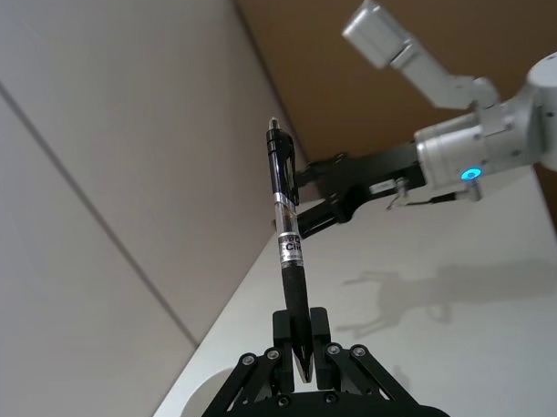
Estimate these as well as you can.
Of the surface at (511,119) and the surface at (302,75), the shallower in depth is the surface at (511,119).
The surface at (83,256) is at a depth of 18.3 inches.
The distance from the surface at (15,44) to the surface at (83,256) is 10.7 inches.
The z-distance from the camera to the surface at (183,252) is 23.4 inches.
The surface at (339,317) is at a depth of 19.9 inches.
